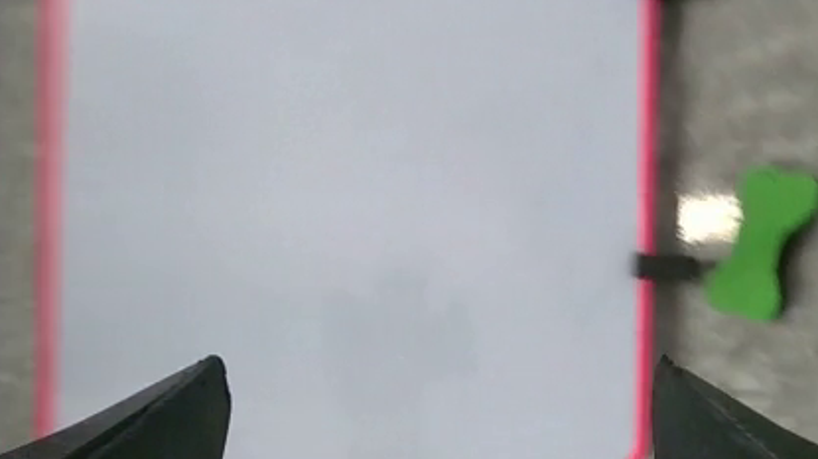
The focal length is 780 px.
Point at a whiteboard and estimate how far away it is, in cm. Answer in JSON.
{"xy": [353, 121], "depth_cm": 43.4}
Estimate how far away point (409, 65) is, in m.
0.42
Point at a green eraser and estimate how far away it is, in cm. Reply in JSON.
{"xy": [783, 199], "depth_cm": 36.6}
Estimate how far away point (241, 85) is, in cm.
44.0
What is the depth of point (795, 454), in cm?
9.6
